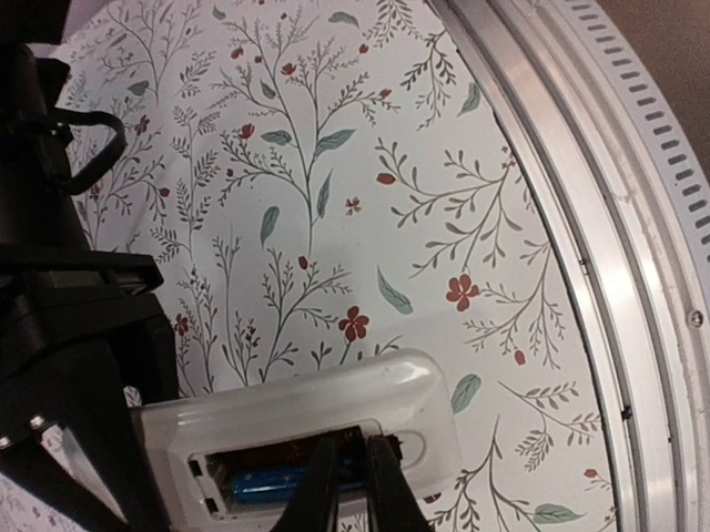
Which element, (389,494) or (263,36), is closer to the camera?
(389,494)

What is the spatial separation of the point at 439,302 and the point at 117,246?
251mm

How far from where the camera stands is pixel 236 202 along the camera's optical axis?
245 mm

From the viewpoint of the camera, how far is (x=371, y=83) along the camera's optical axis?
0.235 metres

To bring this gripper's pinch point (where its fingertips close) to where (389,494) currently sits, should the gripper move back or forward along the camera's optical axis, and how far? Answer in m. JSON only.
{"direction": "back", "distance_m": 0.026}

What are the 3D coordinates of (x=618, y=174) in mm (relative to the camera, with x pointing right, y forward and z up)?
(161, 186, 52)

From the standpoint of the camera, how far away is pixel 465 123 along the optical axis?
0.215m

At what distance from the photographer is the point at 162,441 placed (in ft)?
0.302

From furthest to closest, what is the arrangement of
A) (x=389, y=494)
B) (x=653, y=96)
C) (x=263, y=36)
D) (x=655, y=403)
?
(x=263, y=36)
(x=653, y=96)
(x=655, y=403)
(x=389, y=494)

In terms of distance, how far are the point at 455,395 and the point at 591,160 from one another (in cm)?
16.1

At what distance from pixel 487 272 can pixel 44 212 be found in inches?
8.02

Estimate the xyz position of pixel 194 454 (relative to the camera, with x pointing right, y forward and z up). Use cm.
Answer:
(-4.5, 9.2, -5.6)

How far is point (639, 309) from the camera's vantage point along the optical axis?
6.81 inches

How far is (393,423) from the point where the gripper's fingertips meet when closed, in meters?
0.014

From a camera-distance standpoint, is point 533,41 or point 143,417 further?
point 533,41

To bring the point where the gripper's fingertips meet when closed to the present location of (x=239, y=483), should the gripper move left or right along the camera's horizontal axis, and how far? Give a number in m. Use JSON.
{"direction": "left", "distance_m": 0.034}

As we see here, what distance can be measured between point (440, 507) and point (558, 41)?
1.017 ft

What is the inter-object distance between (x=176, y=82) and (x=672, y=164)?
384mm

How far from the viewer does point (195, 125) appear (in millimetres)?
266

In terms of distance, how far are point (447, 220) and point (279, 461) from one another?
0.157 m

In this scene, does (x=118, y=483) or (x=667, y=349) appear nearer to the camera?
(x=118, y=483)

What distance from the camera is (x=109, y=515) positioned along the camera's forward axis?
0.276 ft

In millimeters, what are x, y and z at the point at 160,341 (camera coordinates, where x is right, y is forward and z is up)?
(-66, 118, -28)

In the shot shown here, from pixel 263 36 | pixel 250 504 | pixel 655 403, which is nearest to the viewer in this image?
pixel 250 504

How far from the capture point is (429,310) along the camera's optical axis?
0.671ft

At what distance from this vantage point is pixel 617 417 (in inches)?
6.59

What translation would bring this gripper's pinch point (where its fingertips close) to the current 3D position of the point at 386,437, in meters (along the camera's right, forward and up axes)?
(0.009, 0.002, 0.005)
